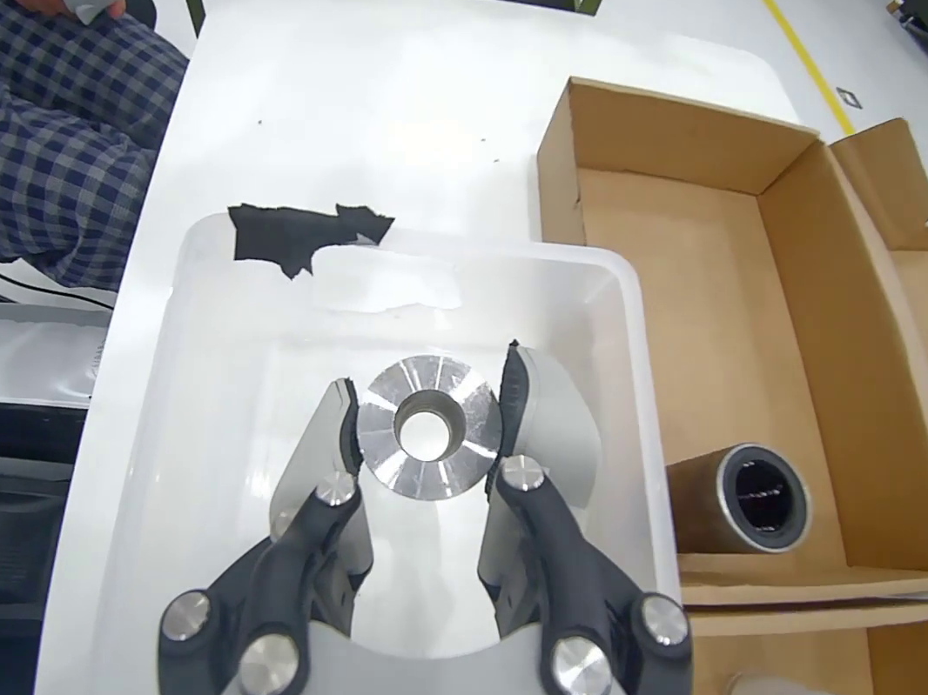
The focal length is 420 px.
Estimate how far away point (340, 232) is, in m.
0.175
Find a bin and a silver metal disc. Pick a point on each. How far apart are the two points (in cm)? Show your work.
Bin: pixel (623, 305), depth ≈ 18.2 cm
Silver metal disc: pixel (387, 438), depth ≈ 11.1 cm
Gap in the image plane ≈ 10.7 cm
Depth gap = 18.2 - 11.1 = 7.1 cm
Total distance = √(gap in the image plane² + depth gap²) = √(10.7² + 7.1²) = 12.8 cm
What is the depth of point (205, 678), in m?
0.061
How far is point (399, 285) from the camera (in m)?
0.207
